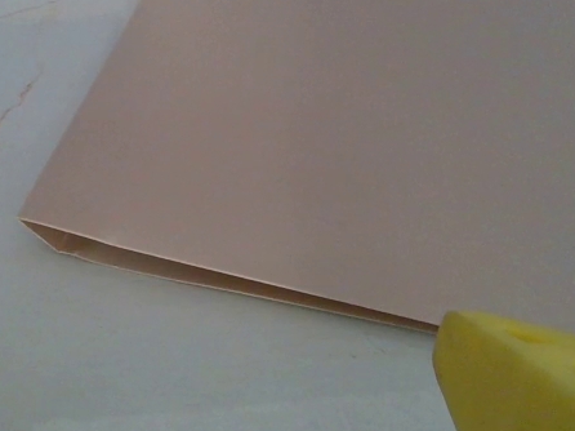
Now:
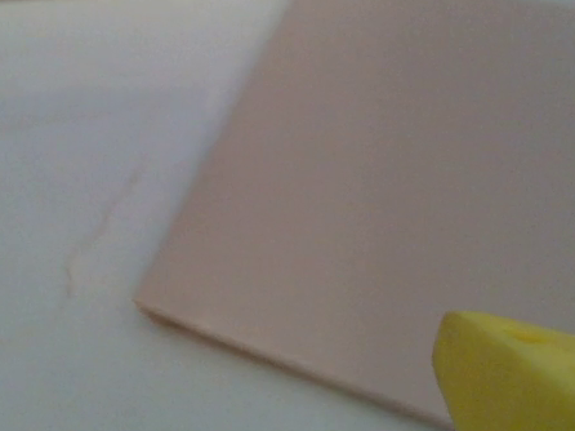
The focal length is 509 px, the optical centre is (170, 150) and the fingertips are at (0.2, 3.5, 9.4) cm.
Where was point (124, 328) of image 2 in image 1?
[12, 256]
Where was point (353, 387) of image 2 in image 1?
[296, 294]
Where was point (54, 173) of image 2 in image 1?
out of view
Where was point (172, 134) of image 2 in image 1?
[69, 41]
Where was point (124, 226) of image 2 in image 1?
[12, 141]
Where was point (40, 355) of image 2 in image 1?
out of view
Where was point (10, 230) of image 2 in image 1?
out of view
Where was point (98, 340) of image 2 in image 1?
out of view
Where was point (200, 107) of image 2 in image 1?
[103, 12]
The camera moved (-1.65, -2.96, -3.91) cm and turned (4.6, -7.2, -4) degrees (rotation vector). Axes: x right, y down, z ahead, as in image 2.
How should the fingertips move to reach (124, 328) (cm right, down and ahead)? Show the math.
Same point in image 1: (12, 256)
Lens distortion: small
Without the rotation = (12, 256) rotated by (-4.6, 7.2, 4) degrees = (69, 286)
Disparity in x = 69 - 124 = -55 px
Pixels from centre = 69 - 170 = -101 px
Depth = (focal length * move right - pixels from centre * move ahead) / disparity = (509 * (-1.65) - (-101) * (-3.91)) / (-55) = (-839.85 - 394.91) / (-55) = -1234.76 / (-55) = 22.5 cm
Right of the camera = (x - centre x) * depth / focal length = (124 - 170) * 22.5 / 509 = -2.0 cm
Down from the camera = (y - centre y) * depth / focal length = (328 - 150) * 22.5 / 509 = 7.9 cm
Offset = (right, down, depth) - fingertips = (-2.0, 7.9, 22.5) - (0.2, 3.5, 9.4) = (-2.2, 4.4, 13.1) cm
Is that point where the fingertips would close? no
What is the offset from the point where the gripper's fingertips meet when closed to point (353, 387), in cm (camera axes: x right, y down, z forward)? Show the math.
Same point in image 1: (296, 294)
Lens distortion: too large to triangulate
Estimated depth ~ 19.4 cm
Right of the camera ~ 7.1 cm
Down from the camera ~ 9.2 cm
Offset = (right, down, depth) - fingertips = (7.1, 9.2, 19.4) - (0.2, 3.5, 9.4) = (6.9, 5.7, 10.0) cm
Is that point where the fingertips would close? no
